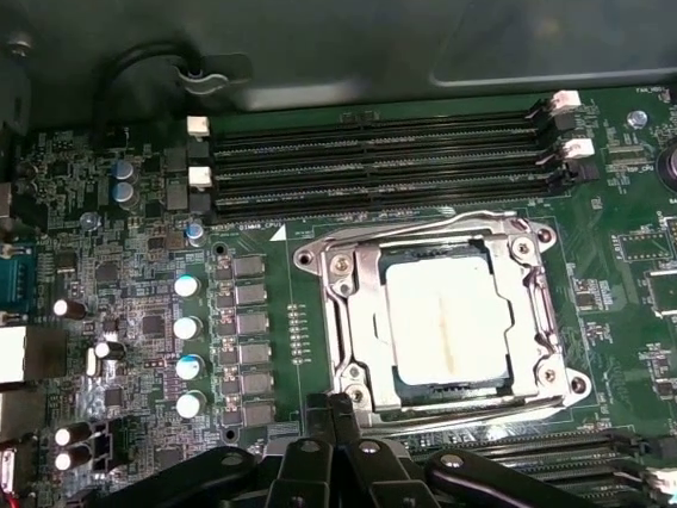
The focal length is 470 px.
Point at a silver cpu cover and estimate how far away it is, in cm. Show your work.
Location: (440, 316)
Edge pixels: (329, 339), (552, 309)
Size in the image = √((552 − 329)² + (339 − 309)²) = 225 px
Physical size ≈ 8.3 cm
Depth = focal length × physical size ÷ size in the image = 470 × 8.3 ÷ 225 = 17.3 cm
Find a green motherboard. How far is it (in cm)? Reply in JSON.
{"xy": [612, 264], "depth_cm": 18.2}
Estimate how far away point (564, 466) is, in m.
0.160
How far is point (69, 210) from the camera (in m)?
0.184
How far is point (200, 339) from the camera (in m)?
0.171
